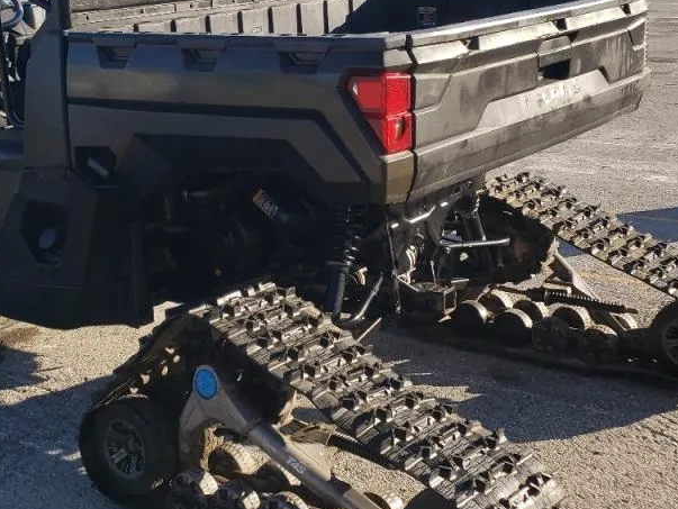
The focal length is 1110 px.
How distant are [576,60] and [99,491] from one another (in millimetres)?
2418

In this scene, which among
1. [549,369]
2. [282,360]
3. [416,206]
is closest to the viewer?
[282,360]

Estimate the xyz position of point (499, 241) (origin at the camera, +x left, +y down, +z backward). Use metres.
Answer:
(-0.73, -0.06, -5.08)

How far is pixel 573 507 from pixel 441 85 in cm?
159

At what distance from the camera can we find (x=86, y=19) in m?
4.09

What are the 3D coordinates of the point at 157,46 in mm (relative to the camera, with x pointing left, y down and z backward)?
(620, -711, -3720)

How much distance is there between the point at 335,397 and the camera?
3419 millimetres

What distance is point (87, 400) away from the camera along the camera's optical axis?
198 inches

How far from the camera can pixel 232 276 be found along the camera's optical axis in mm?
4399

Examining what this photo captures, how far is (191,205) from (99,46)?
28.9 inches

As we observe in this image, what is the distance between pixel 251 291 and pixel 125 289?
780 mm

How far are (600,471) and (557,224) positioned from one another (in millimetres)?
1292

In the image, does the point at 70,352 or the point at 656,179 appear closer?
the point at 70,352

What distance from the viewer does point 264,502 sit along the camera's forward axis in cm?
367

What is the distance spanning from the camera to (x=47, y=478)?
14.2 feet

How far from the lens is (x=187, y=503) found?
3.84m

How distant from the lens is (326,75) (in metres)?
3.30

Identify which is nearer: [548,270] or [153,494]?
[153,494]

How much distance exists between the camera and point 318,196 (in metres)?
3.56

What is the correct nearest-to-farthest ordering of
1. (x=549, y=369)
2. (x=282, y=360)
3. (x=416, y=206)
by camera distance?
(x=282, y=360)
(x=416, y=206)
(x=549, y=369)

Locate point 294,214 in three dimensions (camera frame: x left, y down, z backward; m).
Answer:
(0.17, -0.15, -4.09)

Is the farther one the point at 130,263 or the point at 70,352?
the point at 70,352

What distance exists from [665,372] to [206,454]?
7.09 feet
